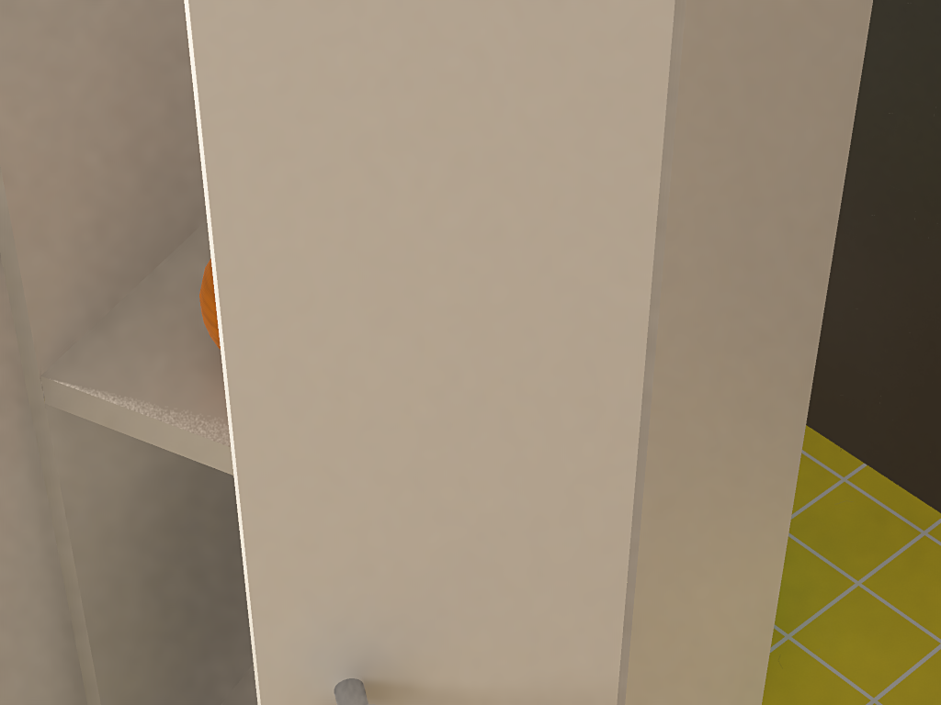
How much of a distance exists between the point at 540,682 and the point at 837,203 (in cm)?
23.1

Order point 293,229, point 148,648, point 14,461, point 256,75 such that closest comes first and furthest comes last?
point 256,75 → point 293,229 → point 14,461 → point 148,648

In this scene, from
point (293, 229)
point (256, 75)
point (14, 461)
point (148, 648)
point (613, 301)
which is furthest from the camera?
point (148, 648)

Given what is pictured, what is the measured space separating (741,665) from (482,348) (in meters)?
0.37

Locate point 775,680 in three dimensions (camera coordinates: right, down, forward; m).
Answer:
(0.161, 0.173, 1.005)

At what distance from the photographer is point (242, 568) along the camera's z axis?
37.26 inches

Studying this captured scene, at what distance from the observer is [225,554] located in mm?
925

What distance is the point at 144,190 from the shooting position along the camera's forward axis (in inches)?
29.86

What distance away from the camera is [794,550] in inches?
42.44

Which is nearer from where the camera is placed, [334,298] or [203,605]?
[334,298]

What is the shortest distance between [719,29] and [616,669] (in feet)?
0.76

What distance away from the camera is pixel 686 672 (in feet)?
2.49

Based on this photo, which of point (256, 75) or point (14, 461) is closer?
point (256, 75)

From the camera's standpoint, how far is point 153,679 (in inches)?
35.29

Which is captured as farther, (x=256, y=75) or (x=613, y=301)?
(x=613, y=301)

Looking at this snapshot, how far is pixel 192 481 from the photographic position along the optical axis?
0.87 metres

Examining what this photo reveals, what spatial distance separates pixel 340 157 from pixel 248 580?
0.15 metres

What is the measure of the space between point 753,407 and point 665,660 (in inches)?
3.98

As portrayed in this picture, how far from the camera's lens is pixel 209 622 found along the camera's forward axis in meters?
0.93

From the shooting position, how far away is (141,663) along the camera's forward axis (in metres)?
0.88

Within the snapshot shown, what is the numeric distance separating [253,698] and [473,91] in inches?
21.96

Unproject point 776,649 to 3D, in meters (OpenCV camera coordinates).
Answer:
(0.164, 0.159, 1.022)

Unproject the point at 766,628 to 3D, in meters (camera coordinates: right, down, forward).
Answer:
(0.139, 0.130, 0.895)
